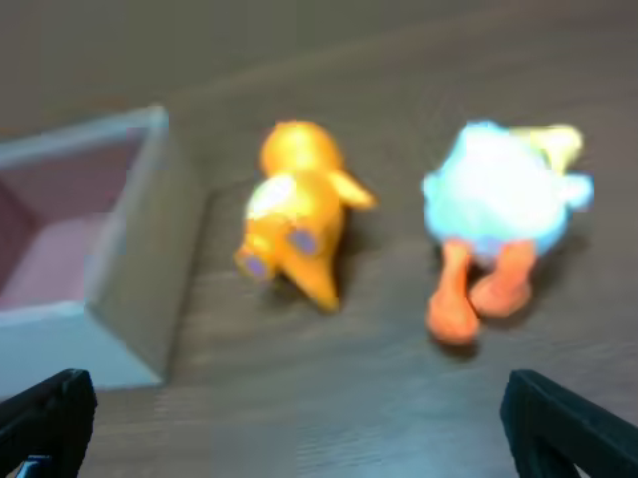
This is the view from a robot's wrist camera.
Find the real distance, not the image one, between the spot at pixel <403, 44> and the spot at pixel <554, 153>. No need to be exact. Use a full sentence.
distance from the spot at pixel <403, 44> to the spot at pixel <554, 153> is roughly 28 cm
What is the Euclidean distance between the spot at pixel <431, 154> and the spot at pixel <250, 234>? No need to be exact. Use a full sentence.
The 3D distance between the spot at pixel <431, 154> and the spot at pixel <250, 234> comes to 18 cm.
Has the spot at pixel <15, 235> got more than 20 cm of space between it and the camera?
yes
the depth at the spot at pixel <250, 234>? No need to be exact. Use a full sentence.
Seen from the camera, the spot at pixel <250, 234> lies at a depth of 27 cm.
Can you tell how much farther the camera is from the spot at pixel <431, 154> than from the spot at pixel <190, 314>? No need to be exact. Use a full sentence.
The spot at pixel <431, 154> is more remote from the camera than the spot at pixel <190, 314> by 6 cm.
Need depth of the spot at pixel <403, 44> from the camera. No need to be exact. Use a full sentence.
From the viewpoint of this photo, the spot at pixel <403, 44> is 52 cm away.
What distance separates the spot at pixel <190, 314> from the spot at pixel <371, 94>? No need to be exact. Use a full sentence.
The estimated distance from the spot at pixel <371, 94> to the spot at pixel <190, 314> is 29 cm.
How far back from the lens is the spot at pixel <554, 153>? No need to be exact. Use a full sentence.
The range from the camera to the spot at pixel <554, 153> is 30 cm.
